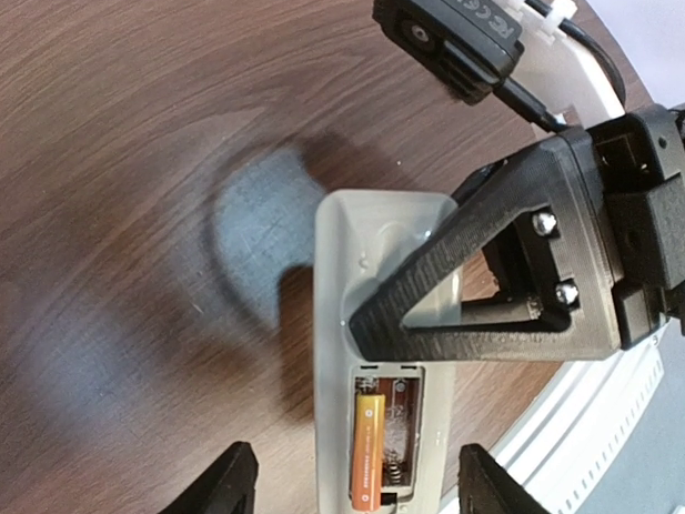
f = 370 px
Depth check: is point (546, 28) in front of point (160, 152) from the camera's point of view?
Yes

camera to point (259, 480) distance pls
Give it in millimetres. Reply in plain English.
I'd estimate 181 millimeters.

Quick check: how far is point (635, 298) from point (331, 217)? Give it in millimetres. Reply in plain English.
95 millimeters

which is deeper point (331, 217) or point (413, 73)
Reply in plain English.
Looks like point (413, 73).

Seen from the camera, which is farther off, point (68, 440) or point (635, 298)? Reply in plain English.
Point (68, 440) lies farther out.

how far away is point (546, 28) from point (68, 440)
Give it in millimetres. Reply in plain English.
About 287 millimeters, straight-line.

Estimate the real-world distance between point (160, 152) and point (259, 480). Give it in millimetres. Reply in plain English.
193 millimeters

